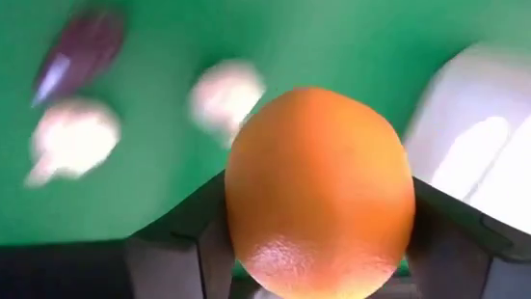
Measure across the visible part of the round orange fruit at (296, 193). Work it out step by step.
Actual span ≈ 4.9 cm
Opposite edges: (225, 193), (413, 193)
Span in the image = 413 - 225 = 188 px
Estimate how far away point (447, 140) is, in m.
0.19
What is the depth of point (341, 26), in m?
0.19
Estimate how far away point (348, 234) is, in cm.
7.0
